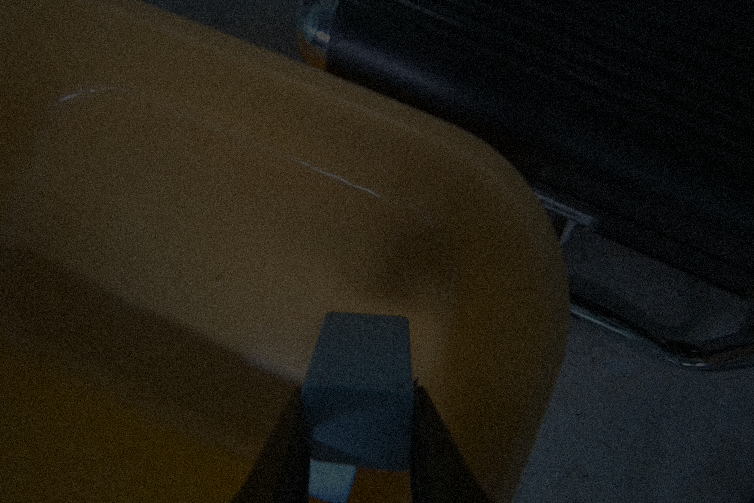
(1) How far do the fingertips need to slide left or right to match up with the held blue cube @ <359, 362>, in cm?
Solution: 0.1 centimetres to the right
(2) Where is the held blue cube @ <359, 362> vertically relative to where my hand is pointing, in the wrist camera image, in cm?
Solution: 2.0 centimetres up
